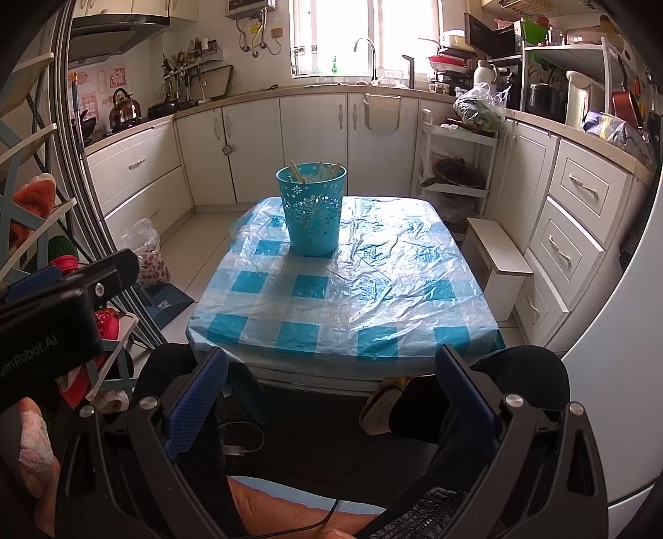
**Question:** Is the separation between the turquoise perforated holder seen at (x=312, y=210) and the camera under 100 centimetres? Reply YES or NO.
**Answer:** YES

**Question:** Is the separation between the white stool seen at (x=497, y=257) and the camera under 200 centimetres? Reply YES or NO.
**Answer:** YES

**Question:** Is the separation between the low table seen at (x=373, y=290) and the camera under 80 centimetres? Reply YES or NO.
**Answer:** YES

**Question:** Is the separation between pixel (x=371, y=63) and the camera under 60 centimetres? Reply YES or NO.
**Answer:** NO

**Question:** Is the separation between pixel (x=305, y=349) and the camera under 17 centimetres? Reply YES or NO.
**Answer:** NO

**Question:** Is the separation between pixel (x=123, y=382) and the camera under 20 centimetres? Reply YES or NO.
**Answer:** NO

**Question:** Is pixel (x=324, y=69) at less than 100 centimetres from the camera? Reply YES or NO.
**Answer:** NO

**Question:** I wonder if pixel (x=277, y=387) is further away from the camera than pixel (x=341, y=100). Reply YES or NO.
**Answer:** NO

